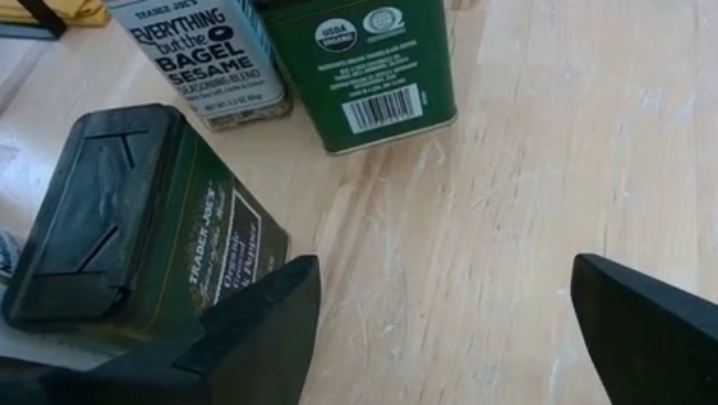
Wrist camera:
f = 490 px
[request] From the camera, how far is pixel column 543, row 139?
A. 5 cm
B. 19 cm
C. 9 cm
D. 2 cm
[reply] B.
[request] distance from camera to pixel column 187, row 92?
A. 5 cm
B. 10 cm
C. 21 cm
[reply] C.
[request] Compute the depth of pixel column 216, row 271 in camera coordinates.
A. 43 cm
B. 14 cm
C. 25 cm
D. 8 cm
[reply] B.
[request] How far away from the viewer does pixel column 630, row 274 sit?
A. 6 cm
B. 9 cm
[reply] B.
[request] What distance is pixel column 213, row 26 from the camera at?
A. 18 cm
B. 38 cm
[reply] A.
